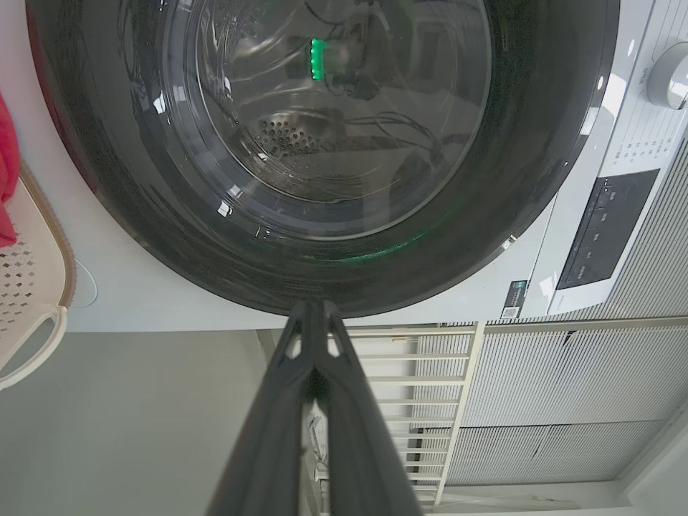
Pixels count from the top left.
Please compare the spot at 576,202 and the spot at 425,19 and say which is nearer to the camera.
spot at 425,19
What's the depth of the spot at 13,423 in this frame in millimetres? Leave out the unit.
459
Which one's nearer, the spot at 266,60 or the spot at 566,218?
spot at 266,60
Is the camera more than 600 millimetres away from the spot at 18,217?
No.
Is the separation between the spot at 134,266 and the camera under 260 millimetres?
No.
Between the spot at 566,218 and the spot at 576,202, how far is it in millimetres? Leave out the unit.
22
